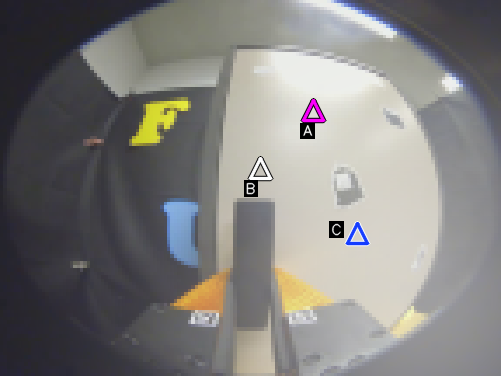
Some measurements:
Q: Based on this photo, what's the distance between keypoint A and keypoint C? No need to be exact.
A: Keypoint C lies at a distance from keypoint A of about 17 cm.
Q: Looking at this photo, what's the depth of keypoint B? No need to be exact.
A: In this image, the depth of keypoint B is roughly 16 cm.
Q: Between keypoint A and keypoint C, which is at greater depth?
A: Given keypoint A and keypoint C, the farther one from the lens is keypoint A.
